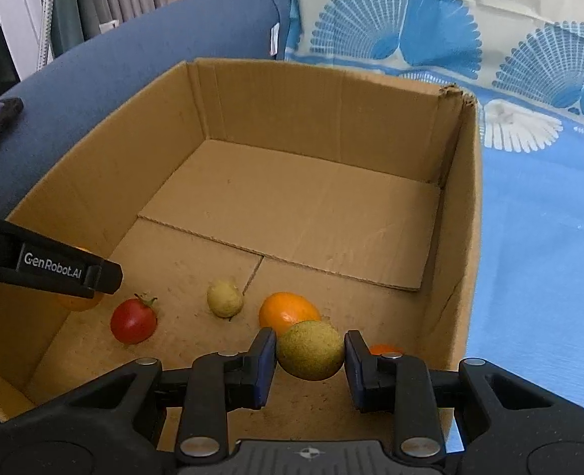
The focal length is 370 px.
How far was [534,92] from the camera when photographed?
45.3 centimetres

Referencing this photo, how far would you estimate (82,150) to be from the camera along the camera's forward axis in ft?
0.860

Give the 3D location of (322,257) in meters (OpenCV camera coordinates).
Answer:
(0.024, 0.015, 0.298)

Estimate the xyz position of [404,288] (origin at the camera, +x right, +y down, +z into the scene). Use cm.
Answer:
(8.3, 3.8, 26.7)

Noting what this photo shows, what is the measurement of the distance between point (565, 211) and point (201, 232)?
1.271 ft

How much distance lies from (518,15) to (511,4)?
0.020 meters

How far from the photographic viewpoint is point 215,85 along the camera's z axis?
1.180 ft

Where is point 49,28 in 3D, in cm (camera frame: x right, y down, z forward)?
(-48.4, -41.5, 53.9)

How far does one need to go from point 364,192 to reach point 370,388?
26.9 centimetres

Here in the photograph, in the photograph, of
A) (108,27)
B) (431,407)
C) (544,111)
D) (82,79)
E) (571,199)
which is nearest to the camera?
(431,407)

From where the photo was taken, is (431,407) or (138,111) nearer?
(431,407)

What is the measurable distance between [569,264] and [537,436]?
336mm

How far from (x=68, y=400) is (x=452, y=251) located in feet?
0.677

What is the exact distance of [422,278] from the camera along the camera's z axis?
270 millimetres

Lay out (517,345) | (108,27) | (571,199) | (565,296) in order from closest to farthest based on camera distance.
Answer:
(517,345) < (565,296) < (571,199) < (108,27)

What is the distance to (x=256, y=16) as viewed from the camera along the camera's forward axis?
500mm

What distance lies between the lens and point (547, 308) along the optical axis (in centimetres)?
27.0

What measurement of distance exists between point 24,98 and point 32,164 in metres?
0.098

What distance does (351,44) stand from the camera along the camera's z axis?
54.4 centimetres

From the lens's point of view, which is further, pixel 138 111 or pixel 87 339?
pixel 138 111

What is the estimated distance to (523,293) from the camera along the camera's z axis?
28.5cm

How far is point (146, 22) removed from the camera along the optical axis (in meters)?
0.415

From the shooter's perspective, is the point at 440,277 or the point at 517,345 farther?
the point at 517,345
